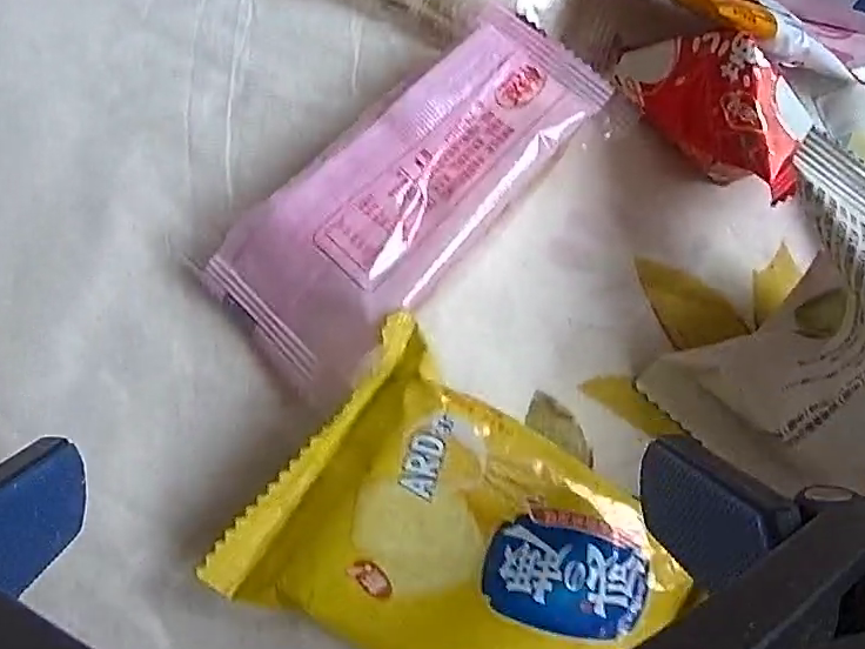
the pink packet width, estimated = 3.6 cm
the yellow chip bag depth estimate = 15.0 cm
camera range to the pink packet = 18.4 cm
